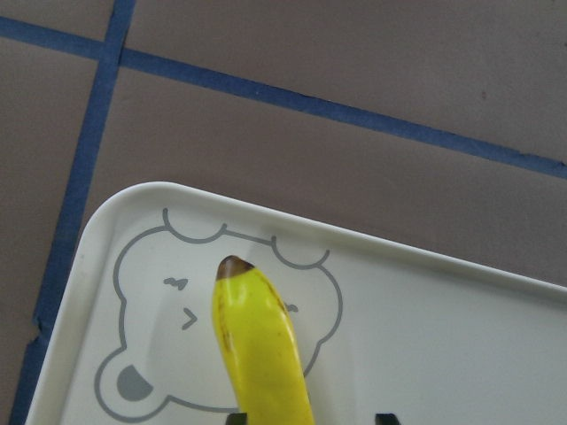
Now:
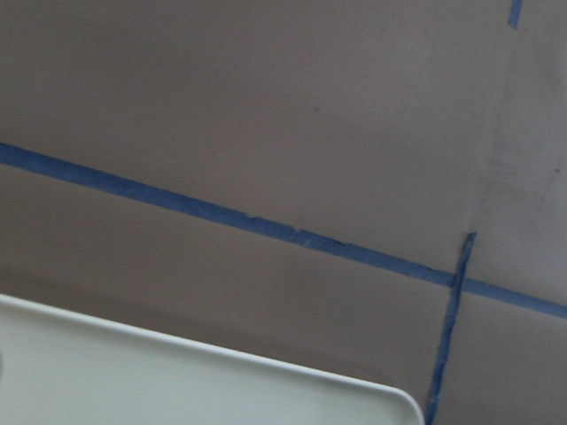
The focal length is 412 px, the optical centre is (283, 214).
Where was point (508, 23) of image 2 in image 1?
out of view
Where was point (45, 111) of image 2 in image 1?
[343, 64]
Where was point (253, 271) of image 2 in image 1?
[534, 206]
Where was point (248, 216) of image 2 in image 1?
[523, 152]
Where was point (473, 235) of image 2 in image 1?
out of view
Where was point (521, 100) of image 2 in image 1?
out of view
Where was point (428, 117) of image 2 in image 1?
out of view
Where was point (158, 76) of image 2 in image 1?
[429, 23]
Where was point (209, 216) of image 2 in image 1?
[489, 154]
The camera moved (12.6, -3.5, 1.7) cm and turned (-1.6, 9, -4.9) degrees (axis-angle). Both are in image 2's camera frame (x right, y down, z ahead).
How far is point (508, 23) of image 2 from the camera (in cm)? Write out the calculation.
In image 1: out of view, so can't triangulate
Depth ≈ 32.7 cm
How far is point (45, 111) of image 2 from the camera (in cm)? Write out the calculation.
In image 1: (343, 64)
Lens distortion: small
With the camera's turn undone = (343, 64) rotated by (1.6, -9, 4.9) degrees = (291, 56)
Disparity in x = 291 − 45 = 246 px
Pixels from centre = 291 − 283 = 8 px
Depth = (focal length × move right − pixels from centre × move ahead) ÷ disparity = (412 × 12.6 − 8 × 1.7) ÷ 246 = (5191.2 − 13.6) ÷ 246 = 5177.6 ÷ 246 = 21.0 cm
